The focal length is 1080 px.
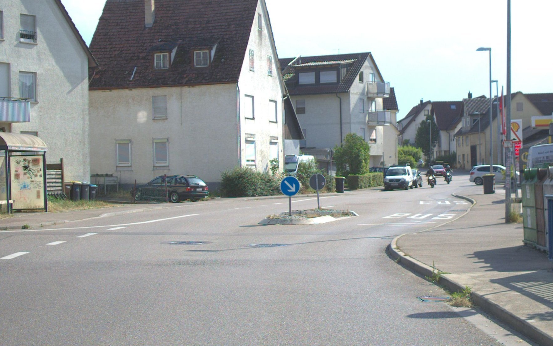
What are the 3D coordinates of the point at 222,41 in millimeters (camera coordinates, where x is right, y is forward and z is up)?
(-3218, 63936, 7745)

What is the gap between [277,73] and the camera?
69057 mm

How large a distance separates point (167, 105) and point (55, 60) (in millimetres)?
15400

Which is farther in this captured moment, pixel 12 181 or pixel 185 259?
pixel 12 181

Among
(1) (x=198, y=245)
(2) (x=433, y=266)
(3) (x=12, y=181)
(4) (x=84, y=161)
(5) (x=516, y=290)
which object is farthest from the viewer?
(4) (x=84, y=161)

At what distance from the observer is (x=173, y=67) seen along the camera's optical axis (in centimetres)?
6459

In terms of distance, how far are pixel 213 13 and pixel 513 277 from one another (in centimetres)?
5544

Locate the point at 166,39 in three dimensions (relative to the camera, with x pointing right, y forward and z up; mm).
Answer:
(-6730, 65775, 8094)

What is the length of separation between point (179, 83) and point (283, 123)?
902 centimetres

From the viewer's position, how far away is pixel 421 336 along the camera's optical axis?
372 inches

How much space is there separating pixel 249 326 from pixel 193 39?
56.8 m

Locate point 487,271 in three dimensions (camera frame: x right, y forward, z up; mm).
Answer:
(2798, 14278, -1296)

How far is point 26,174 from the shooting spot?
37.8 meters

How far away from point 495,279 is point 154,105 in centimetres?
5250

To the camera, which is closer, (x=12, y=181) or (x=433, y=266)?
(x=433, y=266)

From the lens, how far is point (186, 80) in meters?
63.6

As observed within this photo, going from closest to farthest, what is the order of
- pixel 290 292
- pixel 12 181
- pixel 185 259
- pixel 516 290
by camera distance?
1. pixel 516 290
2. pixel 290 292
3. pixel 185 259
4. pixel 12 181

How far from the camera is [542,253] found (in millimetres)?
16749

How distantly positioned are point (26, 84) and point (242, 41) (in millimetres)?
19400

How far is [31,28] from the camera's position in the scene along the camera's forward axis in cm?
4846

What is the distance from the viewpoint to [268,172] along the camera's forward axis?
202 ft

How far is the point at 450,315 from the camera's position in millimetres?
10866

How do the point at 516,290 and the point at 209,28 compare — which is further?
the point at 209,28
